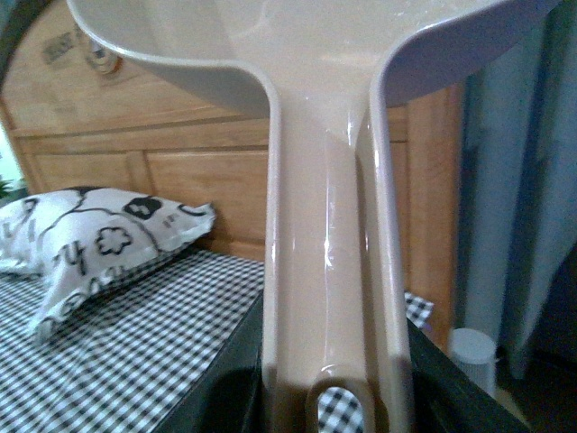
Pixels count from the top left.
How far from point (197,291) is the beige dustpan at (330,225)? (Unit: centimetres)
58.0
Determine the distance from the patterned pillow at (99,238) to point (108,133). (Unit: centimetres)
36.2
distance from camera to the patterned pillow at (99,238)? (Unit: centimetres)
64.4
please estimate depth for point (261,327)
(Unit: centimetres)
8.0
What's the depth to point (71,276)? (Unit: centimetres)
58.2
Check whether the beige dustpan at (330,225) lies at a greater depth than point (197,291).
no
